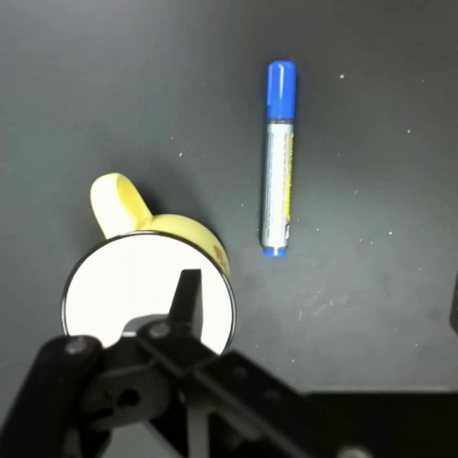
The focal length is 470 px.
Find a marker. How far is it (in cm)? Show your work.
Pixel: (278, 172)
Edge pixels: (273, 256), (282, 60)
Apparent span = √((282 − 273)² + (256 − 60)²) = 196 px
Real span ≈ 12.9 cm
Depth = focal length × real span / apparent span = 470 × 12.9 / 196 = 30.9 cm
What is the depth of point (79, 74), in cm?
31.1
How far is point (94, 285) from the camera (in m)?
0.25
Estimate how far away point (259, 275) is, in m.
0.34
